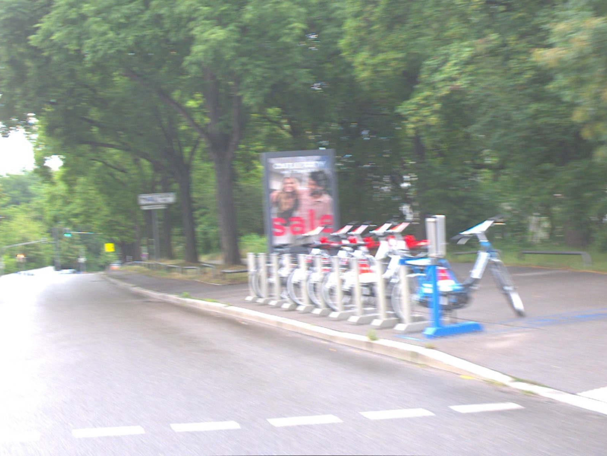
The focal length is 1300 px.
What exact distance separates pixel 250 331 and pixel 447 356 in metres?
5.32

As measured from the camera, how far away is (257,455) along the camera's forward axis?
8201 mm

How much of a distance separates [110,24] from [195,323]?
26.9ft

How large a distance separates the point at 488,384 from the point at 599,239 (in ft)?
49.2

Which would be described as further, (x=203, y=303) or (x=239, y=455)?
(x=203, y=303)

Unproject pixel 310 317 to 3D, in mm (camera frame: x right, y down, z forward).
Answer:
(94, 1188, 17310)

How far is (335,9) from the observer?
86.8 feet

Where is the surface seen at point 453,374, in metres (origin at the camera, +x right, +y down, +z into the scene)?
(1.34, 1.30, 11.61)

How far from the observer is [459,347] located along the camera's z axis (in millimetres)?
12493

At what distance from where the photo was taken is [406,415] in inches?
373

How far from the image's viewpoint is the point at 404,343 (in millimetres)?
13309

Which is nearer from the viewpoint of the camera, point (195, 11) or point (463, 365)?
point (463, 365)

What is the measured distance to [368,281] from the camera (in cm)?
1559

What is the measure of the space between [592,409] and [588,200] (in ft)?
46.4

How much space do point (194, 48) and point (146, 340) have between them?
39.5ft

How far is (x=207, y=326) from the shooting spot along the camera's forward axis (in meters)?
18.1

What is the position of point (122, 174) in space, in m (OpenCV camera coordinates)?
(-9.32, -2.75, 66.87)

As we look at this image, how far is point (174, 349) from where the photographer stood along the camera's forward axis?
1518 cm

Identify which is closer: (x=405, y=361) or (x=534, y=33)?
(x=405, y=361)

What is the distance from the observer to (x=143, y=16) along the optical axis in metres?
25.3

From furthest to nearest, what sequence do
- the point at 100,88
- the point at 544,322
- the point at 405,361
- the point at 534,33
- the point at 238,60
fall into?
the point at 100,88, the point at 238,60, the point at 534,33, the point at 544,322, the point at 405,361

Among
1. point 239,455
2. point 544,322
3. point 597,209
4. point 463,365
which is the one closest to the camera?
point 239,455

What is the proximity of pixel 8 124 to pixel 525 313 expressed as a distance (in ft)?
115
